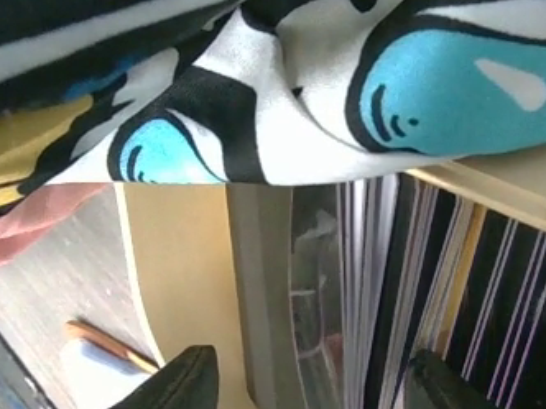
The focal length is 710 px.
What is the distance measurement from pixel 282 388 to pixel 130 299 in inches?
5.87

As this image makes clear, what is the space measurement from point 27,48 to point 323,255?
0.089 metres

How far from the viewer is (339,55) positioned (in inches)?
3.53

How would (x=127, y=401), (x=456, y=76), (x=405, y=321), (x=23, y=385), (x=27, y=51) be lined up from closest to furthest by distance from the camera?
(x=27, y=51) → (x=456, y=76) → (x=127, y=401) → (x=405, y=321) → (x=23, y=385)

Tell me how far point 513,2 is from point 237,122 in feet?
0.138

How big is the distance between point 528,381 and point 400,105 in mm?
63

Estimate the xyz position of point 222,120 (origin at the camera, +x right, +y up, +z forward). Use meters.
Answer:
(-0.007, 0.012, 0.103)

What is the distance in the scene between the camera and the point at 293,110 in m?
0.095

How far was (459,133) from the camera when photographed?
0.084 m

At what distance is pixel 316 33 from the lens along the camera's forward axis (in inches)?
3.83

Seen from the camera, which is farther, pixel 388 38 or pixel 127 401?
pixel 127 401

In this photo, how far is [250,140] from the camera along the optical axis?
10.1 centimetres

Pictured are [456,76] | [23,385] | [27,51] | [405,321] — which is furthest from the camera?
[23,385]

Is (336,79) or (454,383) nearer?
(336,79)

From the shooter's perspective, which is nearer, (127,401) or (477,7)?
(477,7)

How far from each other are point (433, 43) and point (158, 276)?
121 millimetres

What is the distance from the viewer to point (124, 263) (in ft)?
0.966

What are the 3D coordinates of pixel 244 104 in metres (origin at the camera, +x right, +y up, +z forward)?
(-0.004, 0.014, 0.100)

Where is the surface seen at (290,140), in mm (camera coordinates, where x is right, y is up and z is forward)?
(3, 8, 97)

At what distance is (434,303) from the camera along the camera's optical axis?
0.127m

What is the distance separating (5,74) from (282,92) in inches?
1.82

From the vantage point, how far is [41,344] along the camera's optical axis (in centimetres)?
43.1

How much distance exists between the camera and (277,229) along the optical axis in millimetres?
151
